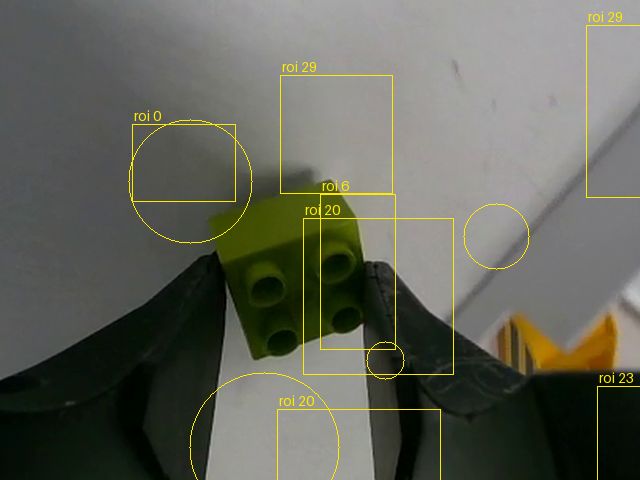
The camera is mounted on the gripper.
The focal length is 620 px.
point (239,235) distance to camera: 13cm.
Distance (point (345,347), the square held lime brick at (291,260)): 7cm.
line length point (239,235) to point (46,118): 5cm.
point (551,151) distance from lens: 18cm.
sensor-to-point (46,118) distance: 12cm.
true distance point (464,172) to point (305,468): 12cm.
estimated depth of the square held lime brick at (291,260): 13cm.
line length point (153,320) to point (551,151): 13cm.
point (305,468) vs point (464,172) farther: Point (305,468).
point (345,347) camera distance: 20cm.
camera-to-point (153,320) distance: 10cm.
